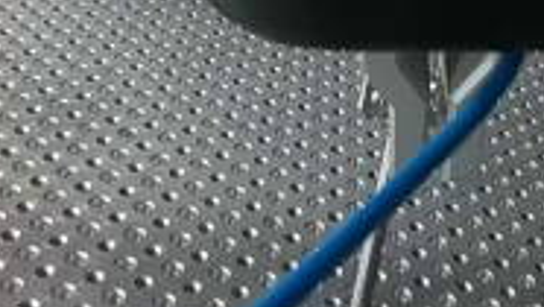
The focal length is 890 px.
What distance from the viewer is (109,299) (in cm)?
37.7

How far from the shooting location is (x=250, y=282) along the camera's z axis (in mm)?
388

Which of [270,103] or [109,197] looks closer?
[109,197]

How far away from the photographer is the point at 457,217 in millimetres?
442

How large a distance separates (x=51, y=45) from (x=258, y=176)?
0.562 ft

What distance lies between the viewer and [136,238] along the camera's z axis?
41.0cm

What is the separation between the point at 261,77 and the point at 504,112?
0.496 ft

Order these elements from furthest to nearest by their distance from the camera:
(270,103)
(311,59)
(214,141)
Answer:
1. (311,59)
2. (270,103)
3. (214,141)

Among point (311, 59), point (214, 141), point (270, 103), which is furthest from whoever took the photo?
point (311, 59)

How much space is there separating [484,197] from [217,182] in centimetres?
13.8

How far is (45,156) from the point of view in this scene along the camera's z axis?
45.0 centimetres

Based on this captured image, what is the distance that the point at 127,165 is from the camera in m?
0.449

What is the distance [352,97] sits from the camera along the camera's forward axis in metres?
0.530

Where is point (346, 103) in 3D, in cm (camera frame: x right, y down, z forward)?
(4.4, -2.9, 52.5)

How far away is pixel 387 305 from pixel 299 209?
0.241 feet

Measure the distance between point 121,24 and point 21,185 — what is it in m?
0.177

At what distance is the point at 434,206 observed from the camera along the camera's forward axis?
44.7cm

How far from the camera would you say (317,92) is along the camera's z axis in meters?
0.532

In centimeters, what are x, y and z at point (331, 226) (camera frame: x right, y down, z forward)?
(2.9, 3.5, 42.5)

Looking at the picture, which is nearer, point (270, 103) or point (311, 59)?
point (270, 103)

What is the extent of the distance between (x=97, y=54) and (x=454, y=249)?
0.248 meters

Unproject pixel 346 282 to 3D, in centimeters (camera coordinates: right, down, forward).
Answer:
(3.3, 5.7, 39.4)

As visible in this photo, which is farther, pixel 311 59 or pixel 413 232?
pixel 311 59
